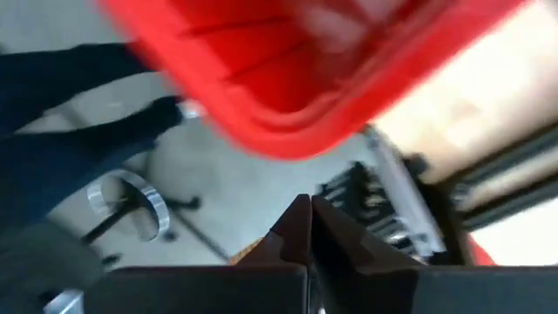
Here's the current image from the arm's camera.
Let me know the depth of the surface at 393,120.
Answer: 13.0 inches.
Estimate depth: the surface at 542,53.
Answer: 10.2 inches.
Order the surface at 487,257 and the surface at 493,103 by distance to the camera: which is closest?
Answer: The surface at 493,103.
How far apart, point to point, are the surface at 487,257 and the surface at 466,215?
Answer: 3.0 inches.
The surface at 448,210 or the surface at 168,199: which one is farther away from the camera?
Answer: The surface at 168,199.
